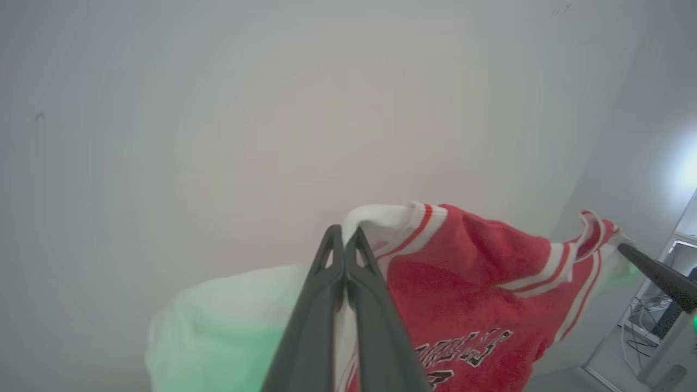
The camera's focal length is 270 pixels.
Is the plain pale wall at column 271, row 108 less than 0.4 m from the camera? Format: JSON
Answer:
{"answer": true}
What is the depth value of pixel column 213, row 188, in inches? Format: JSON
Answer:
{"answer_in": 11}
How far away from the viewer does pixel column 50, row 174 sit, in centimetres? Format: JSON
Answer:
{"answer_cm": 22}
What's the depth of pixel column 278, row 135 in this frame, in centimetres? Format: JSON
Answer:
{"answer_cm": 29}
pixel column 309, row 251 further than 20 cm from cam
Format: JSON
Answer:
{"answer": true}
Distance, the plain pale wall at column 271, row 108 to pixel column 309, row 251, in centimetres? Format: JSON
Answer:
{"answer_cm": 18}
